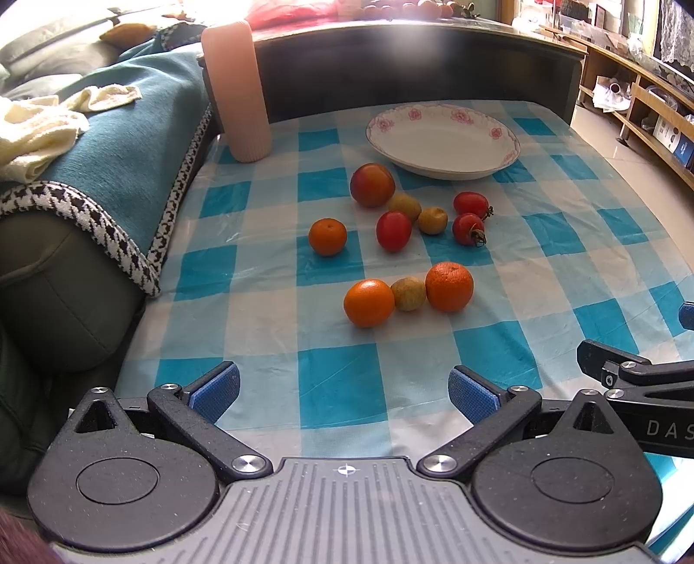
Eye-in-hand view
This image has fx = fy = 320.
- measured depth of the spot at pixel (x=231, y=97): 306 mm
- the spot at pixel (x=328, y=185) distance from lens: 336 mm
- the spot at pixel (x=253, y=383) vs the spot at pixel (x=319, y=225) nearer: the spot at pixel (x=253, y=383)
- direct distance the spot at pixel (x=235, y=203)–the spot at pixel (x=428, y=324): 240 mm
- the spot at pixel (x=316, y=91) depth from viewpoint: 417 mm
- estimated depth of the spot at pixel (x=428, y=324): 228 mm
